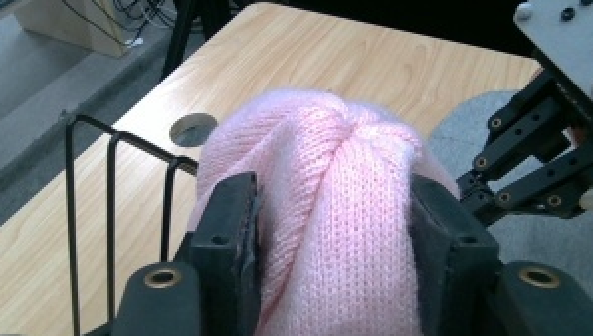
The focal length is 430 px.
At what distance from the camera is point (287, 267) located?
0.089m

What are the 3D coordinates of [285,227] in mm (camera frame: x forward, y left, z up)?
(91, 2, -13)

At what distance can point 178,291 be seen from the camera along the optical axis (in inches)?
2.54

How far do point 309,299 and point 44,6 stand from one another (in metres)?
1.840

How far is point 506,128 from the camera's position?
23.2 cm

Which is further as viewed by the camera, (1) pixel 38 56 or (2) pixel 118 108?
(1) pixel 38 56

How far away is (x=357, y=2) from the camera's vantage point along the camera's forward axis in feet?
4.658

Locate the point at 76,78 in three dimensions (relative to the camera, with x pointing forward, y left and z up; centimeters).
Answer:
(149.0, 77.1, 31.3)

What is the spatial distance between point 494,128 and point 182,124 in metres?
0.308

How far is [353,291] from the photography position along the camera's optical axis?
0.279 feet

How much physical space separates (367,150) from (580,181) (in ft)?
0.500

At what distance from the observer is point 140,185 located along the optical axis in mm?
388

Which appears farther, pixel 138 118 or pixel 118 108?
pixel 118 108

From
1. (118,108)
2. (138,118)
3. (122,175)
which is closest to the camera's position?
(122,175)

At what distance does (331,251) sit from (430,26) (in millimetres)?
1399

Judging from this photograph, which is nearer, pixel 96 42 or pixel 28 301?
pixel 28 301

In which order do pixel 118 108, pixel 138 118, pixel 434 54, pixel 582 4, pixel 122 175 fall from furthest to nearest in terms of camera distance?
pixel 118 108 → pixel 434 54 → pixel 138 118 → pixel 122 175 → pixel 582 4

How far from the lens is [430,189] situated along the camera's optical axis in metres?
0.095

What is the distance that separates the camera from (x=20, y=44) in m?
1.656

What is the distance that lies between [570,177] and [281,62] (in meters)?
0.353

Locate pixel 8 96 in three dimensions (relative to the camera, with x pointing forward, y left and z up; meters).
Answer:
(1.443, 0.985, 0.245)

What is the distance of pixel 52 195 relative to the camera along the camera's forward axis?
15.21 inches
